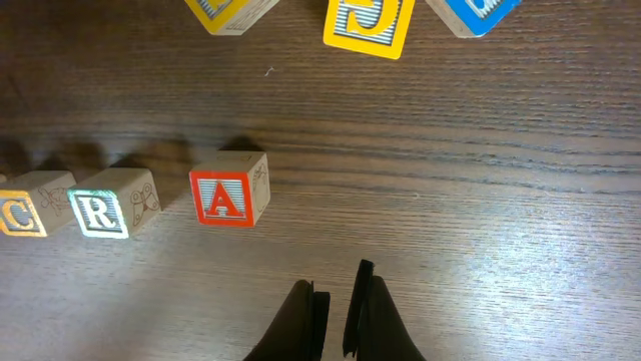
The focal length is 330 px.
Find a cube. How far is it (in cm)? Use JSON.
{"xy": [230, 179], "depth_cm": 15.4}
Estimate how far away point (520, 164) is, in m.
0.162
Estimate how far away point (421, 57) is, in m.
0.151
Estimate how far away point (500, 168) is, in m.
0.165
